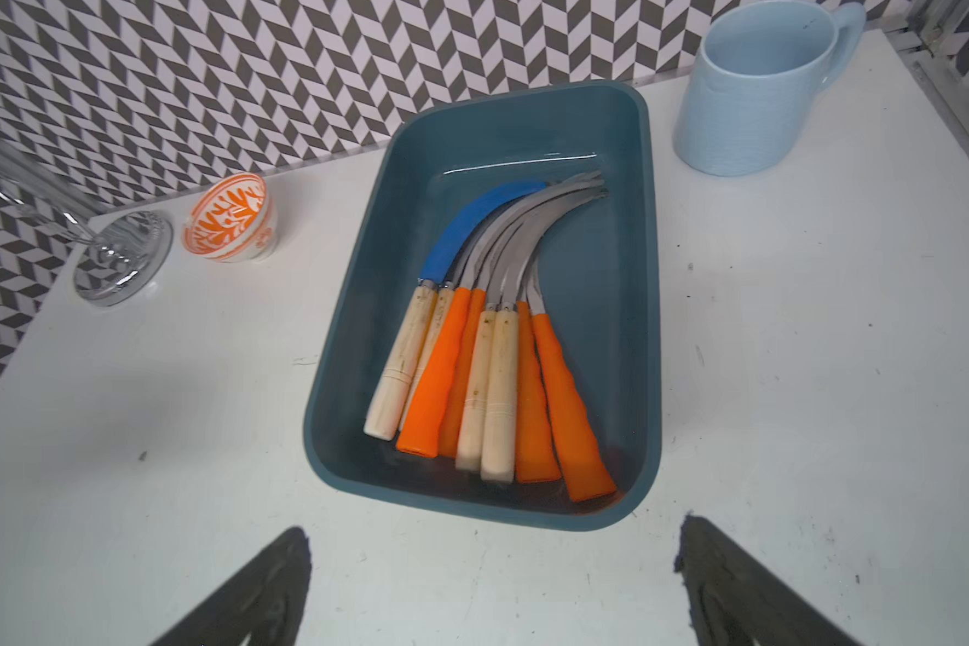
- What is the projected distance from the fingertips to the blue tray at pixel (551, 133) along the approach direction?
a) 75.0 cm
b) 16.9 cm
c) 35.5 cm
d) 158.1 cm
- c)
- Gripper vs the blue tray in the camera picture: move up or move down to point straight at it?
a) up
b) down
- a)
- Where does the blue tray sit, left or right, with respect to the gripper?
a) left
b) right
- b)
